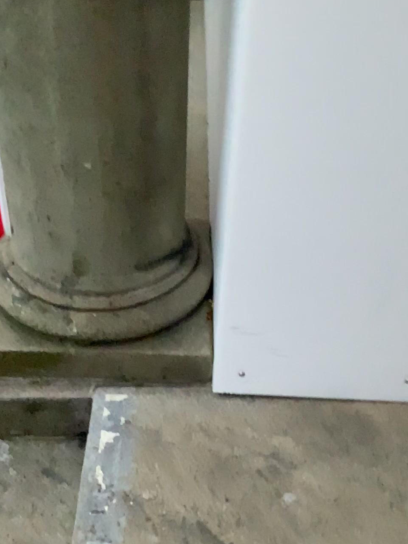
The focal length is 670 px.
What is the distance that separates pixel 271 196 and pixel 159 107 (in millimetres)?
306

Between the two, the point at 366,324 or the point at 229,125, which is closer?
the point at 229,125

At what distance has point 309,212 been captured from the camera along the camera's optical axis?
1.29 m

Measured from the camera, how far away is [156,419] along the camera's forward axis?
153 cm

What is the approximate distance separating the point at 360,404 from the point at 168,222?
627 mm

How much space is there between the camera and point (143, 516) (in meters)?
1.34

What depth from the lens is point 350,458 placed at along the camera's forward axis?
4.82 feet

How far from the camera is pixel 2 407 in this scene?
1643 millimetres

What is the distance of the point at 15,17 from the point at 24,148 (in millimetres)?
261

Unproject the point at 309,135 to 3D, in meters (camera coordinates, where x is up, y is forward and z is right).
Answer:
(0.24, 1.19, 0.18)

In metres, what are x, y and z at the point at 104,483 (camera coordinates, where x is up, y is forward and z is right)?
(-0.45, 1.40, -0.21)

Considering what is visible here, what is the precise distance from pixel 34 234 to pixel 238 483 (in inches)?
27.8

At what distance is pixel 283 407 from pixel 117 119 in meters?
0.75

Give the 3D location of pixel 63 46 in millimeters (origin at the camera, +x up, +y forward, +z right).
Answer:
(393, 1204, -246)

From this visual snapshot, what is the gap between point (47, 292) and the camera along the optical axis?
1544 millimetres

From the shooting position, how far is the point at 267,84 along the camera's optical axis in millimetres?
1135

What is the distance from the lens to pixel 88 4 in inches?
46.1

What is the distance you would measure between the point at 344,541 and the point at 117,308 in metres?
0.70

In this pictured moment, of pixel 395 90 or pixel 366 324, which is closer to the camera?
pixel 395 90

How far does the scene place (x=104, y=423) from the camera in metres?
1.51
